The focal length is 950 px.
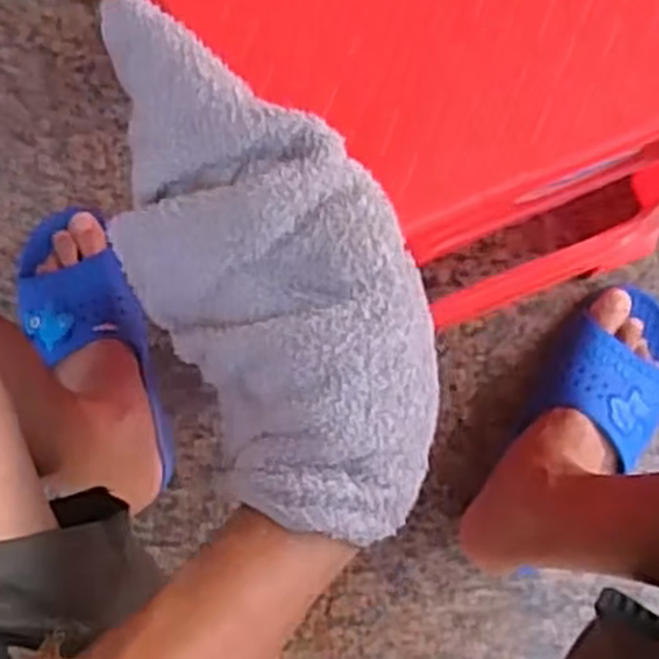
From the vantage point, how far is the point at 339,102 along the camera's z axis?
0.397 m

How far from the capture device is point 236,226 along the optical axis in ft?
1.217

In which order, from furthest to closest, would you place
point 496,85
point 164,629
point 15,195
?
point 15,195
point 496,85
point 164,629

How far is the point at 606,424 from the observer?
2.578ft

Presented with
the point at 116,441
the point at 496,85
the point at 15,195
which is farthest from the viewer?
the point at 15,195

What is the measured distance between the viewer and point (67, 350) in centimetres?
77.5

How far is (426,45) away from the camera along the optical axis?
0.400m

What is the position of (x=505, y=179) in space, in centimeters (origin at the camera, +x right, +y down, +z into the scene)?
(7.3, -6.3, 40.0)

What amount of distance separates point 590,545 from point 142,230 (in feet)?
1.315

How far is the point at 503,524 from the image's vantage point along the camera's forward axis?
0.761 metres

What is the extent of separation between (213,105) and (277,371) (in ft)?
0.360

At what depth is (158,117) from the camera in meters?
0.391

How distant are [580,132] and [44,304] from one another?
52.5cm

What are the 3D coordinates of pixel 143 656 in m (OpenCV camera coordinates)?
(-0.069, 0.121, 0.356)

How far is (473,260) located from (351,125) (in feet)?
1.547

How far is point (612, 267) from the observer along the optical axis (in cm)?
85.2

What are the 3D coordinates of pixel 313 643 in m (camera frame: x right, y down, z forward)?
(-0.014, 0.271, 0.842)

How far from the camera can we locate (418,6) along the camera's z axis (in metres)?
0.401

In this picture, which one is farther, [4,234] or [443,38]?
[4,234]

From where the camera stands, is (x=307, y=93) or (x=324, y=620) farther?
(x=324, y=620)

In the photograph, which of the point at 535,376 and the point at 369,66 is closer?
the point at 369,66

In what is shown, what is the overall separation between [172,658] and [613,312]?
57.6 cm

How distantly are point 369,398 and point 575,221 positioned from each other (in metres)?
0.535
